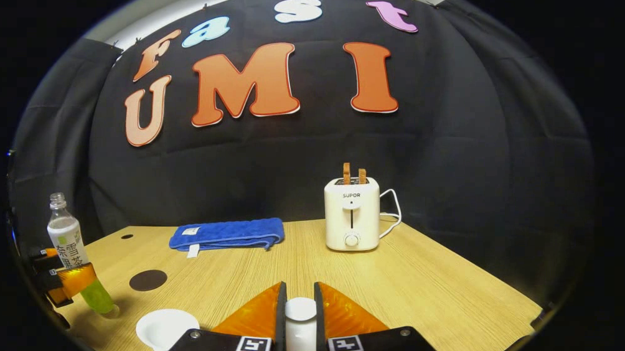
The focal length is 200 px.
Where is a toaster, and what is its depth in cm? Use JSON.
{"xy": [351, 214], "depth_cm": 42.6}
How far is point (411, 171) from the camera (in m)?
0.605
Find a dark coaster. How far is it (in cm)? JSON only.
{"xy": [149, 280], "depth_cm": 33.1}
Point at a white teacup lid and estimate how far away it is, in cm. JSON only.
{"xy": [302, 308], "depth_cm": 11.8}
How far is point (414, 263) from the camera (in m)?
0.339
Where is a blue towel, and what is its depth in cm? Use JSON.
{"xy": [226, 234], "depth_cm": 57.8}
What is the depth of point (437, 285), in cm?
24.9
